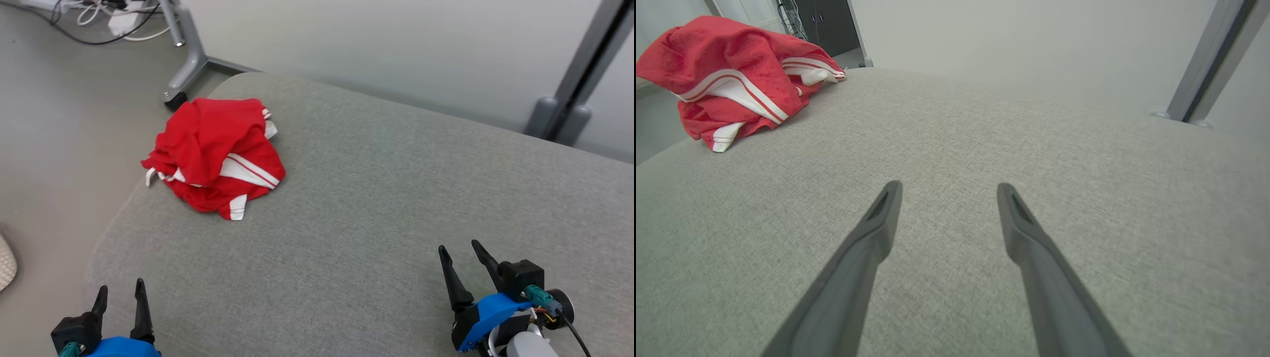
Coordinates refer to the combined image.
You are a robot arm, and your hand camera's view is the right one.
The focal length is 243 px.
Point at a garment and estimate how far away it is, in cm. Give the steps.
Location: (735, 79)
Endpoints: (699, 17), (776, 126)
Apparent size = √((776 − 699)² + (126 − 17)²) = 133 px
True size ≈ 14.1 cm
Depth = focal length × true size / apparent size = 243 × 14.1 / 133 = 25.8 cm
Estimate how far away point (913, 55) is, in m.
0.80
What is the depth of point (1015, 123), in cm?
25.5
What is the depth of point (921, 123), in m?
0.27
